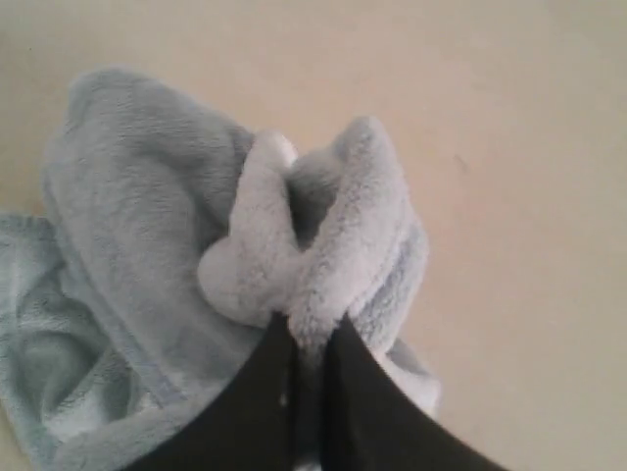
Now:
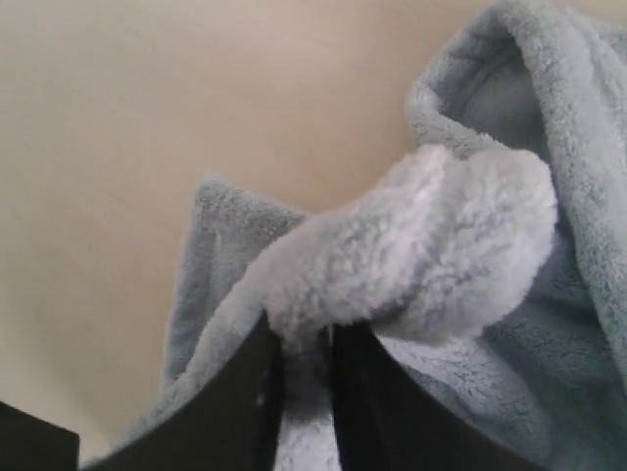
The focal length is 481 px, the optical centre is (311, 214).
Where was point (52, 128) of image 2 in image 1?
out of view
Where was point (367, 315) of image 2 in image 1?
moved
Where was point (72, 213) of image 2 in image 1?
out of view
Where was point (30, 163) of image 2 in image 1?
out of view
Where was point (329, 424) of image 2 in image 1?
moved
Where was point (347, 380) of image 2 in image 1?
on the gripper
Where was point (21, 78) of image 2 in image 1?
out of view
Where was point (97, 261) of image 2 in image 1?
out of view
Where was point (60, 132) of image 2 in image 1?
out of view
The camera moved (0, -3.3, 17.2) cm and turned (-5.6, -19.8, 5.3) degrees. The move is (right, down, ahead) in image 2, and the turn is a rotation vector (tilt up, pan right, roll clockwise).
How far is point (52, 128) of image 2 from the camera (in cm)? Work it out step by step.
Same point in image 1: out of view, so can't triangulate
Depth by eye ≈ 27.9 cm
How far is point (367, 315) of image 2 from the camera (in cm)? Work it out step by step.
Same point in image 1: it moved, so can't triangulate
Depth by eye ≈ 10.3 cm
